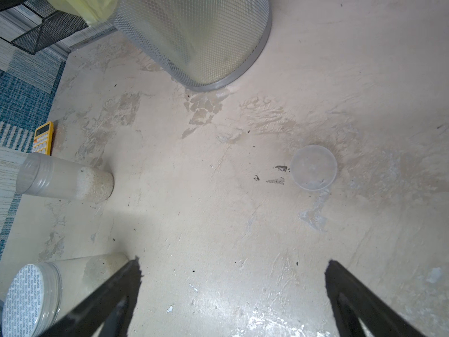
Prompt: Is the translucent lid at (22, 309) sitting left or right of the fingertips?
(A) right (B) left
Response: (B)

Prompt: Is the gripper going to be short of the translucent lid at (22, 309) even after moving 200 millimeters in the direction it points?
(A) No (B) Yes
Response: (A)

